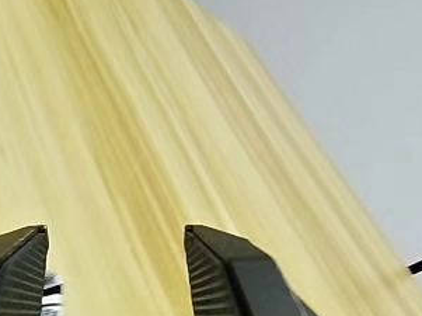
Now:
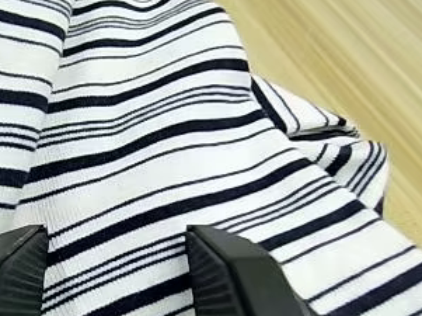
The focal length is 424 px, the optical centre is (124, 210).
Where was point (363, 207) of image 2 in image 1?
out of view
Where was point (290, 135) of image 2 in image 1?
out of view
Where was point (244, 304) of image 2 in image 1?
on the gripper
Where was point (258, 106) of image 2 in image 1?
out of view
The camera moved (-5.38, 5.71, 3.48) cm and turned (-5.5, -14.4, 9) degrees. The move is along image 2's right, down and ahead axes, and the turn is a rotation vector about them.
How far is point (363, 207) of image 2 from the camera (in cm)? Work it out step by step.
Match in image 1: out of view, so can't triangulate
Estimated depth ≈ 12.0 cm
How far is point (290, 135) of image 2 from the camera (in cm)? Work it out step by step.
Match in image 1: out of view, so can't triangulate
Estimated depth ≈ 14.4 cm
